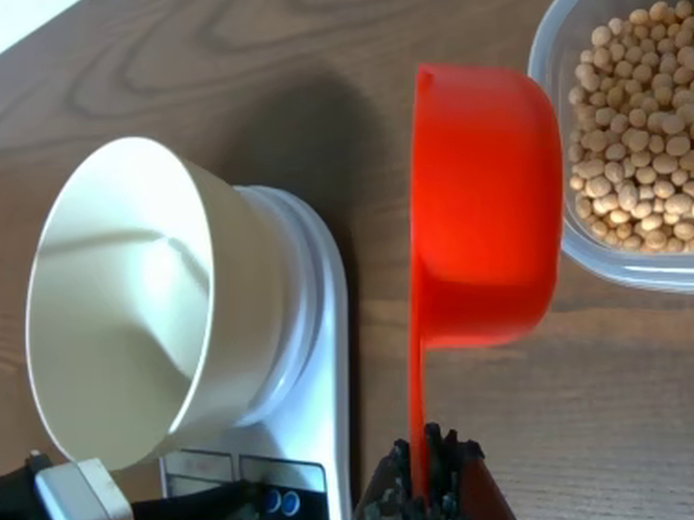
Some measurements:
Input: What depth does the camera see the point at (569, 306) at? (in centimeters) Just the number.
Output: 26.4
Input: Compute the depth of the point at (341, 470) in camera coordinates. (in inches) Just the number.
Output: 12.3
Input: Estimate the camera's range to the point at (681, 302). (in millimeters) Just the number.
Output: 234
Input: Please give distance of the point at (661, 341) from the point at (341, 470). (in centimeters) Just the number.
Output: 17.2
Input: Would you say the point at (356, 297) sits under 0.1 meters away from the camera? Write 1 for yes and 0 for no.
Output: 0
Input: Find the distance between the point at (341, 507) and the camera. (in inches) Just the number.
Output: 12.2
